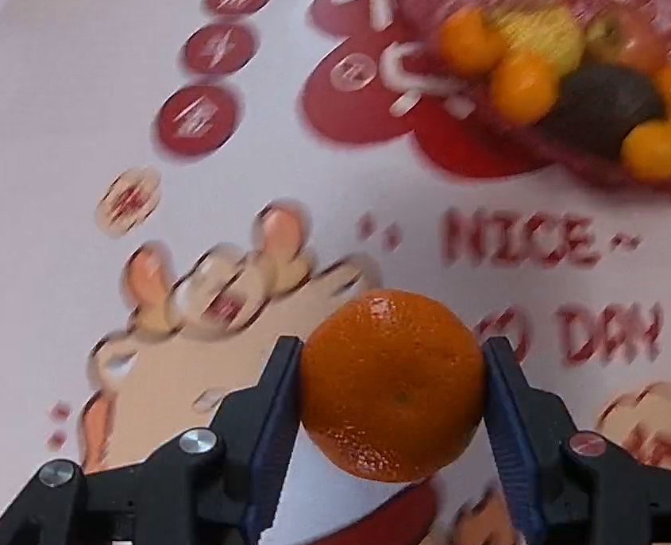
[request] Looking at this photo, what's the depth of the spot at (155, 311)?
[reply] 23.3 cm
[request] whether the spot at (271, 86) is farther from the viewer than the spot at (163, 389)
(yes/no)
[reply] yes
[request] From this vantage point, how far off is the spot at (545, 531)?
[reply] 6.2 cm
[request] What's the range from the camera to the spot at (240, 286)?
[reply] 24.0 cm
[request] Work out how far the spot at (179, 213) is from the camera's viewpoint.
[reply] 25.6 cm
[request] Report the depth value at the spot at (192, 288).
[reply] 23.9 cm
